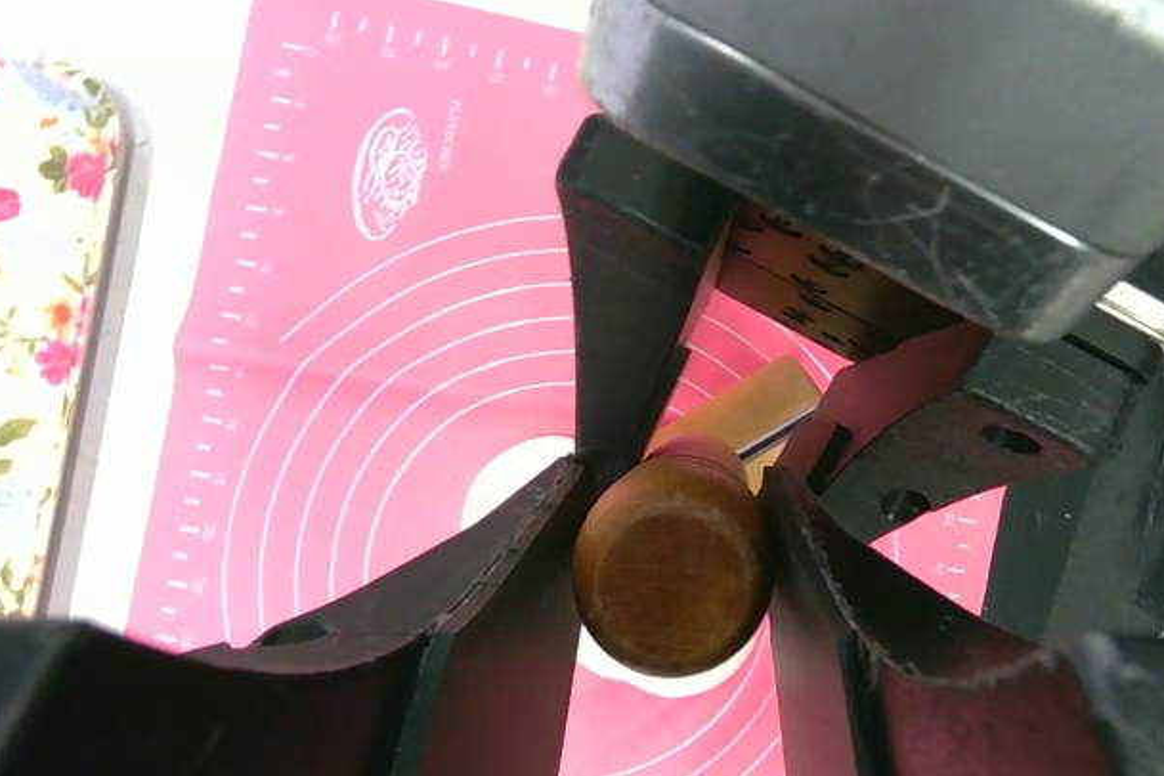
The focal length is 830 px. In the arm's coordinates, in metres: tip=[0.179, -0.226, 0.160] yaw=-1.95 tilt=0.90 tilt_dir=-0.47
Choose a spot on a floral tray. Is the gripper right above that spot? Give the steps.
Floral tray: at (18, 140)
Going straight down, the gripper lands at: (674, 482)
Offset right in the picture ≈ -0.213 m
Offset up in the picture ≈ 0.101 m
Picture right, in the arm's axes = (cos(yaw), sin(yaw)) = (cos(-1.95), sin(-1.95)) = (-0.370, -0.929)
Picture up, in the arm's axes = (-sin(yaw), cos(yaw)) = (0.929, -0.370)
Move = offset right × picture right + offset up × picture up = -0.213 × (-0.370, -0.929) + 0.101 × (0.929, -0.370) = (0.173, 0.161) m
New position = tip + move = (0.179, -0.226) + (0.173, 0.161) = (0.352, -0.065) m
Length of the move = √(0.173² + 0.161²) = 0.236 m
Lined up (within 0.02 m)? 0.236 ≥ 0.02, so no
